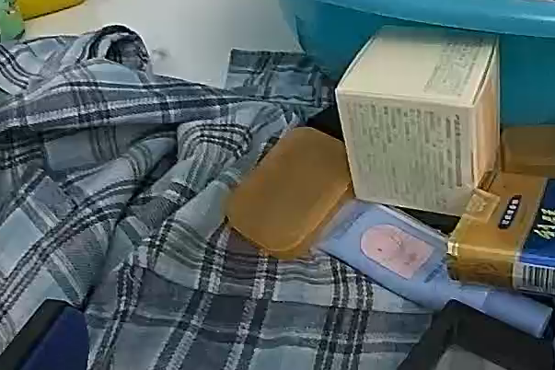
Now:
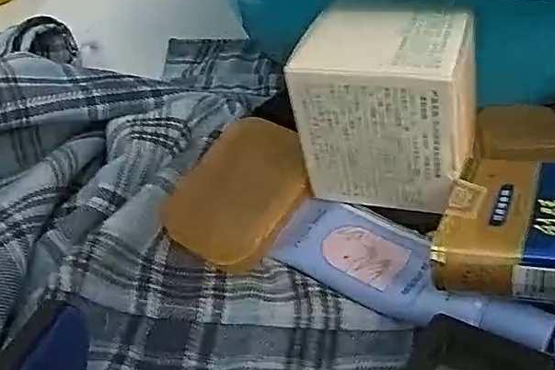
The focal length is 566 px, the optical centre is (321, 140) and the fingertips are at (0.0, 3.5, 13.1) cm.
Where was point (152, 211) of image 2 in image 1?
[217, 204]
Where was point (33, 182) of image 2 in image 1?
[114, 174]
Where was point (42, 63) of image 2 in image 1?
[119, 70]
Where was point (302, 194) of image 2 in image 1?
[345, 195]
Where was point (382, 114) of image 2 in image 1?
[414, 132]
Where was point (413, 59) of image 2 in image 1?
[442, 87]
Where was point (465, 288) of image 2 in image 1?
[475, 279]
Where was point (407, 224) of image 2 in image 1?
[432, 224]
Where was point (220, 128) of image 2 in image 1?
[277, 135]
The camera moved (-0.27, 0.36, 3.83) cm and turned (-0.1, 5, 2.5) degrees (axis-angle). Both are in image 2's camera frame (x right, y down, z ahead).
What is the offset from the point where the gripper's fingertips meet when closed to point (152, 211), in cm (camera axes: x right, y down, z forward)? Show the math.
Same point in image 1: (217, 204)
Lens distortion: too large to triangulate
Estimated depth ≈ 20.9 cm
Right of the camera ≈ -6.5 cm
Down from the camera ≈ 2.7 cm
From the fingertips = (right, down, depth) - fingertips = (-6.5, 2.7, 20.9) - (0.0, 3.5, 13.1) = (-6.5, -0.8, 7.8) cm
Between the fingers? no
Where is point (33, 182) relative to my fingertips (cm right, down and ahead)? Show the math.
Same point in image 1: (114, 174)
Lens distortion: too large to triangulate
Estimated depth ≈ 20.4 cm
Right of the camera ≈ -11.4 cm
Down from the camera ≈ 1.7 cm
From the fingertips = (right, down, depth) - fingertips = (-11.4, 1.7, 20.4) - (0.0, 3.5, 13.1) = (-11.4, -1.8, 7.3) cm
Between the fingers? no
